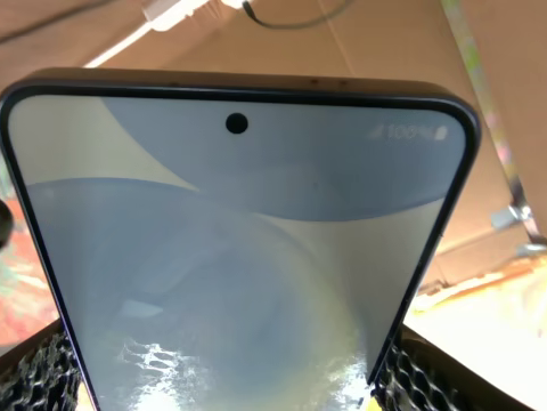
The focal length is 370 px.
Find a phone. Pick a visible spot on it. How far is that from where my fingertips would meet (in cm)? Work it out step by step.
Where the fingertips would meet: pixel (233, 337), depth ≈ 9.5 cm
Phone: pixel (239, 198), depth ≈ 6.4 cm
Ahead = object depth - fingertip depth = 6.4 - 9.5 = -3.1 cm
Right of the fingertips ≈ 0.1 cm
Down from the fingertips ≈ -3.5 cm
Straight-line distance = √(ahead² + right² + down²) = √((-3.1)² + 0.1² + (-3.5)²) = 4.7 cm
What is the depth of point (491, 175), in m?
0.88
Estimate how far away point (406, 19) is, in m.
0.80
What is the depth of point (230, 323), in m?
0.08
